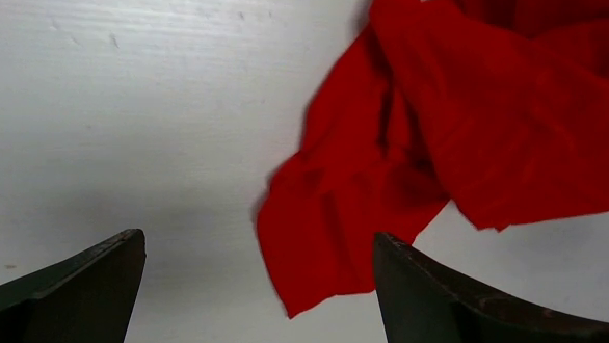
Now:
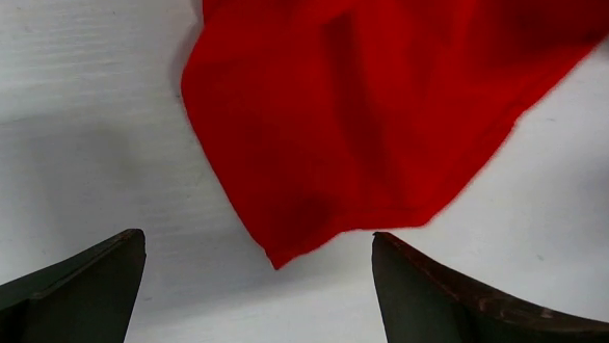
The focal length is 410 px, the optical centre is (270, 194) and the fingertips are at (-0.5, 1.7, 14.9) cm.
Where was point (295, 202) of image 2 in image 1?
[303, 277]
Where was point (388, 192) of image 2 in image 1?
[350, 274]
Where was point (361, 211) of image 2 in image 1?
[336, 284]
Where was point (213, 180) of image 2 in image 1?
[262, 263]
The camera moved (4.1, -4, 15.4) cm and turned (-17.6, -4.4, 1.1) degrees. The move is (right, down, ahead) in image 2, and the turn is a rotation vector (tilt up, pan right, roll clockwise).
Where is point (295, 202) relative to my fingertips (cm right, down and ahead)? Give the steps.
Match in image 1: (303, 277)
Lens distortion: small
Corrected for the turn = (303, 277) rotated by (17.6, 4.4, -1.1) degrees = (335, 149)
Shift in y = 149 - 202 = -53 px
Pixels from centre = 149 - 194 = -45 px
Depth = (focal length * move down - pixels from centre * move ahead) / shift = (410 * (-4) - (-45) * 15.4) / (-53) = (-1640 - (-693)) / (-53) = -947 / (-53) = 17.9 cm
Right of the camera = (x - centre x) * depth / focal length = (295 - 270) * 17.9 / 410 = 1.1 cm
Down from the camera = (y - centre y) * depth / focal length = (202 - 194) * 17.9 / 410 = 0.3 cm
Offset = (right, down, depth) - fingertips = (1.1, 0.3, 17.9) - (-0.5, 1.7, 14.9) = (1.6, -1.4, 3.0) cm
If I closed now, would that point be between the fingertips? no
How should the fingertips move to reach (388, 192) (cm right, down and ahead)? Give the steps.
Match in image 1: (350, 274)
Lens distortion: small
Corrected for the turn = (350, 274) rotated by (17.6, 4.4, -1.1) degrees = (383, 145)
Shift in y = 145 - 192 = -47 px
Pixels from centre = 145 - 194 = -49 px
Depth = (focal length * move down - pixels from centre * move ahead) / shift = (410 * (-4) - (-49) * 15.4) / (-47) = (-1640 - (-754.6)) / (-47) = -885.4 / (-47) = 18.8 cm
Right of the camera = (x - centre x) * depth / focal length = (388 - 270) * 18.8 / 410 = 5.4 cm
Down from the camera = (y - centre y) * depth / focal length = (192 - 194) * 18.8 / 410 = -0.1 cm
Offset = (right, down, depth) - fingertips = (5.4, -0.1, 18.8) - (-0.5, 1.7, 14.9) = (5.9, -1.8, 3.9) cm
If I closed now, would that point be between the fingertips? no
